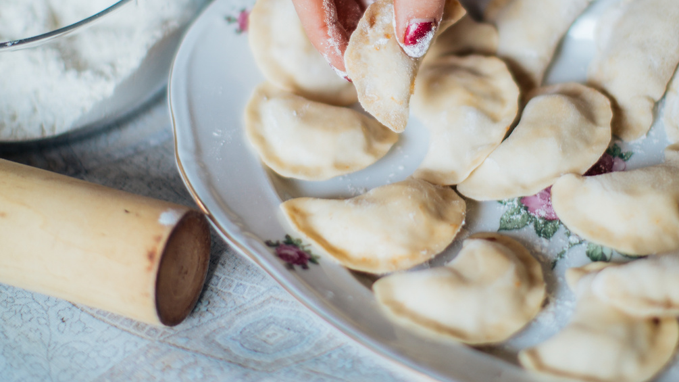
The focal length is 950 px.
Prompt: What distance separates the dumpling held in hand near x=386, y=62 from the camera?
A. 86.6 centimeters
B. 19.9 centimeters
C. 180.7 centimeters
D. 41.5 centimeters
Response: D.

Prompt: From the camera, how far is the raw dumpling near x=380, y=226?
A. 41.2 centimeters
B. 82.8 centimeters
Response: A.

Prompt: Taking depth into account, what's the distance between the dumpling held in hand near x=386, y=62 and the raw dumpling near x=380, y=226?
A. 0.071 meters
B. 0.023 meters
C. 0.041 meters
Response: A.

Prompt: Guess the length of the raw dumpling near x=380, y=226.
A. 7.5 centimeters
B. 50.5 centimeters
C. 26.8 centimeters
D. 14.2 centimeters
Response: A.

